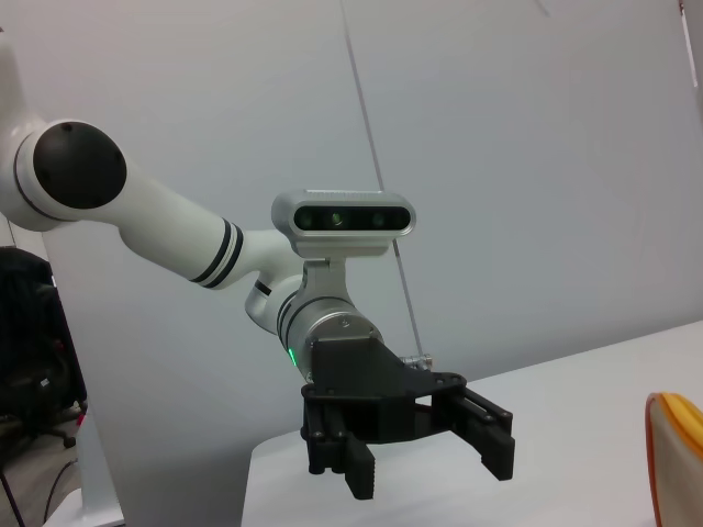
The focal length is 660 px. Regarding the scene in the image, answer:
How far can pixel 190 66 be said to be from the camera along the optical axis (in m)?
0.831

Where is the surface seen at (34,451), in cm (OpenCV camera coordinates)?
(-181.4, 104.5, 375.8)

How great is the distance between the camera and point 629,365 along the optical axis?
2.773 ft

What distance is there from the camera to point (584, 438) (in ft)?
2.211

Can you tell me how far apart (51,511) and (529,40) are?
9.161 feet

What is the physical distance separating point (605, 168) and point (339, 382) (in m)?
0.704

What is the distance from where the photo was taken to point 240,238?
555 mm

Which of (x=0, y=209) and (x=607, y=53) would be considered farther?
(x=607, y=53)

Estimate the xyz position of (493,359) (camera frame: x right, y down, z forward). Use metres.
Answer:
(0.191, 0.134, 0.944)

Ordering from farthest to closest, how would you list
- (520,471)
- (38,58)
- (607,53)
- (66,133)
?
(607,53)
(38,58)
(520,471)
(66,133)

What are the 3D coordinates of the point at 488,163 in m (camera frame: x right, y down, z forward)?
(0.178, -0.141, 0.916)

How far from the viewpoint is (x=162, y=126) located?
0.833 metres

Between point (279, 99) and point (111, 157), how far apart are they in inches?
16.30

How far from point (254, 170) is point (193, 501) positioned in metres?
0.447

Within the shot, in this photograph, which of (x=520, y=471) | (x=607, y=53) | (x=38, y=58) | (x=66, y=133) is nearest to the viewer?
(x=66, y=133)

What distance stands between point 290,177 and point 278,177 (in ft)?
0.051

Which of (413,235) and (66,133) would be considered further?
(413,235)

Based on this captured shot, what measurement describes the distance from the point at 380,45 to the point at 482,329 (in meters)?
0.411

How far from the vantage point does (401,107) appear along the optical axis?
0.886m

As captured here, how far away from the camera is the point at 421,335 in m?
0.924

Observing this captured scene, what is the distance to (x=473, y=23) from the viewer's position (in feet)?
2.928

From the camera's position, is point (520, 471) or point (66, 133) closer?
point (66, 133)

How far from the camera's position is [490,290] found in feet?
3.063
